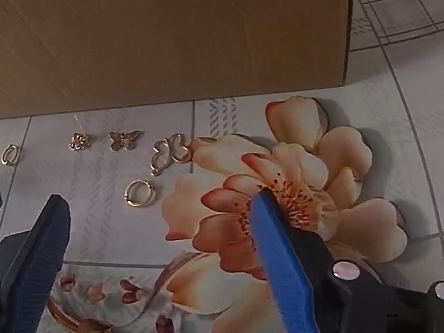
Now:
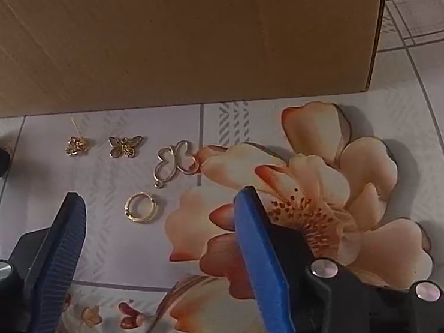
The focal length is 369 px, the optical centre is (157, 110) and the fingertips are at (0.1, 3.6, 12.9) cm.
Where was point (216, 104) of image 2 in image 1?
[206, 100]
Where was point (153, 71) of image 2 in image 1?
[147, 71]
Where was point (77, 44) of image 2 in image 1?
[78, 48]
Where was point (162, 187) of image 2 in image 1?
[158, 175]
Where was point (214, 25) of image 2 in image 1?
[199, 29]
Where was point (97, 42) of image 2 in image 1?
[96, 46]
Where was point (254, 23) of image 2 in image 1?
[234, 27]
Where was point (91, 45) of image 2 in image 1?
[90, 48]
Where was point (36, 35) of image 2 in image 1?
[41, 40]
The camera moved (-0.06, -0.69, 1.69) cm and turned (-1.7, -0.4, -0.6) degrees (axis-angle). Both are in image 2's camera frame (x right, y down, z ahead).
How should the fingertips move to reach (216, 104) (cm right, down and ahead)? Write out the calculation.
Match in image 1: (206, 100)
Lens distortion: small
Corrected for the turn = (206, 100) rotated by (1.7, 0.4, 0.6) degrees = (209, 90)
Disparity in y = 90 - 104 = -14 px
Pixels from centre = 90 - 110 = -20 px
Depth = (focal length × move down - pixels from centre × move ahead) / disparity = (369 × (-0.69) - (-20) × 1.69) / (-14) = (-254.61 - (-33.8)) / (-14) = -220.81 / (-14) = 15.8 cm
Right of the camera = (x - centre x) × depth / focal length = (216 - 157) × 15.8 / 369 = 2.5 cm
Down from the camera = (y - centre y) × depth / focal length = (104 - 110) × 15.8 / 369 = -0.3 cm
Offset = (right, down, depth) - fingertips = (2.5, -0.3, 15.8) - (0.1, 3.6, 12.9) = (2.4, -3.9, 2.9) cm
Between the fingers? no
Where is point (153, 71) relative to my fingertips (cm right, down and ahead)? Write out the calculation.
Match in image 1: (147, 71)
Lens distortion: small
Corrected for the turn = (147, 71) rotated by (1.7, 0.4, 0.6) degrees = (150, 60)
Disparity in y = 60 - 71 = -11 px
Pixels from centre = 60 - 110 = -50 px
Depth = (focal length × move down - pixels from centre × move ahead) / disparity = (369 × (-0.69) - (-50) × 1.69) / (-11) = (-254.61 - (-84.5)) / (-11) = -170.11 / (-11) = 15.5 cm
Right of the camera = (x - centre x) × depth / focal length = (153 - 157) × 15.5 / 369 = -0.2 cm
Down from the camera = (y - centre y) × depth / focal length = (71 - 110) × 15.5 / 369 = -1.6 cm
Offset = (right, down, depth) - fingertips = (-0.2, -1.6, 15.5) - (0.1, 3.6, 12.9) = (-0.3, -5.2, 2.6) cm
Between the fingers? no
